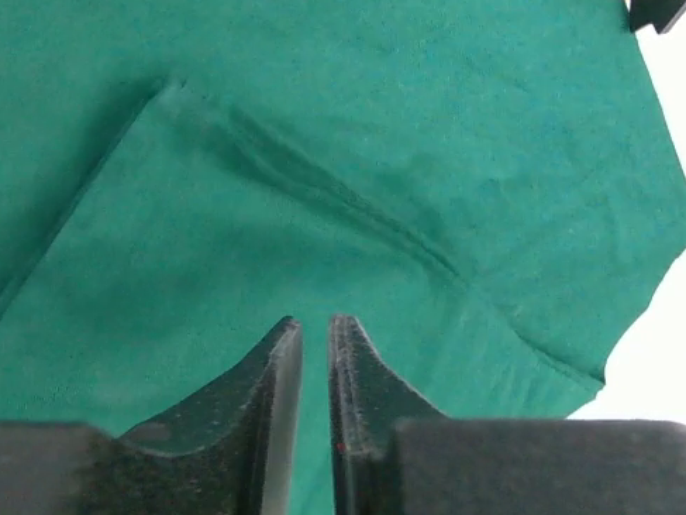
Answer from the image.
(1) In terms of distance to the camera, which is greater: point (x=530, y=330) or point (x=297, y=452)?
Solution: Point (x=530, y=330) is the farther one.
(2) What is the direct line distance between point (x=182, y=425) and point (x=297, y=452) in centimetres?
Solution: About 17.8 cm.
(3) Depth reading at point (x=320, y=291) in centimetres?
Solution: I'd say 22.0 cm.
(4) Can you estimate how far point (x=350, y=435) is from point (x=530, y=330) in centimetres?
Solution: 34.2 cm or so.
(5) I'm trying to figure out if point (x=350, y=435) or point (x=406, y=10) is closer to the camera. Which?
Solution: Point (x=350, y=435), I think.
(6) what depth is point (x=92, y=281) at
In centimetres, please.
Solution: Around 18.2 cm.
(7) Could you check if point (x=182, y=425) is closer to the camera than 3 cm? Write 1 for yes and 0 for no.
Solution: 0
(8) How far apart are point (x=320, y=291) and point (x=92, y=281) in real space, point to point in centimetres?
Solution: About 8.3 cm apart.
